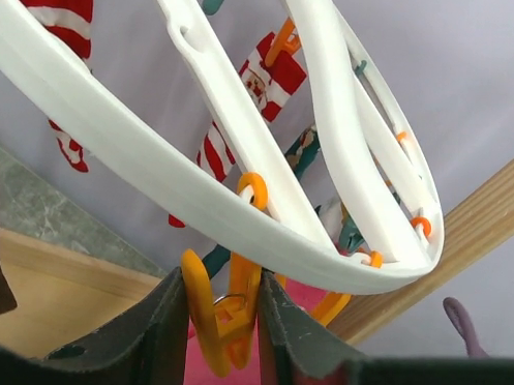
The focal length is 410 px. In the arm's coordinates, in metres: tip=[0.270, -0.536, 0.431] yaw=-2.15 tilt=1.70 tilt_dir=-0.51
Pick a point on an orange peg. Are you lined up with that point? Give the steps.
Orange peg: at (207, 342)
Going straight down, the gripper lands at: (225, 278)
Gap right in the picture ~ -0.001 m
Gap up in the picture ~ -0.022 m
Picture right, in the arm's axes = (cos(yaw), sin(yaw)) = (cos(-2.15), sin(-2.15)) = (-0.547, -0.837)
Picture up, in the arm's axes = (-sin(yaw), cos(yaw)) = (0.837, -0.547)
Move = gap right * picture right + gap up * picture up = -0.001 * (-0.547, -0.837) + (-0.022) * (0.837, -0.547) = (-0.018, 0.013) m
New position = tip + move = (0.270, -0.536) + (-0.018, 0.013) = (0.252, -0.523) m
Length of the move = sqrt((-0.018)**2 + 0.013**2) = 0.022 m
Lined up (within 0.02 m)? 0.022 >= 0.02, so no
